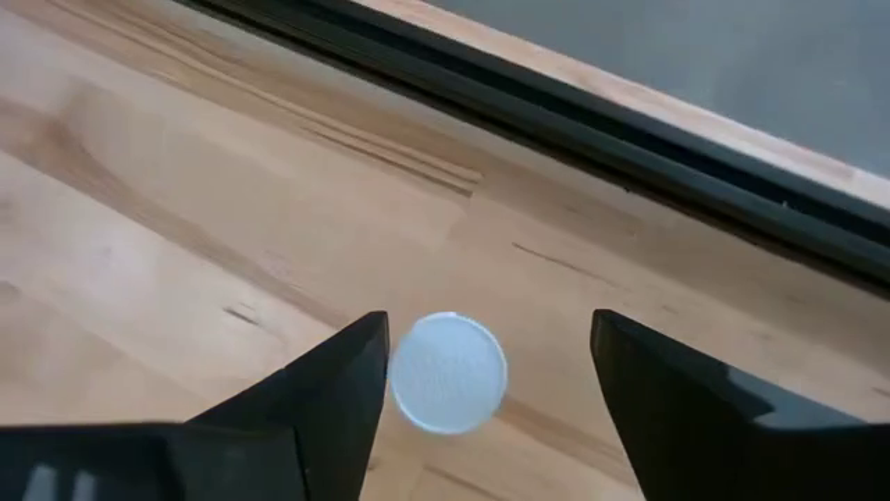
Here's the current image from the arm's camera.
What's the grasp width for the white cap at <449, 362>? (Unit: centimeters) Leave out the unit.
2.5
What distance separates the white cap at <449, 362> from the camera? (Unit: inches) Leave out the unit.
4.0
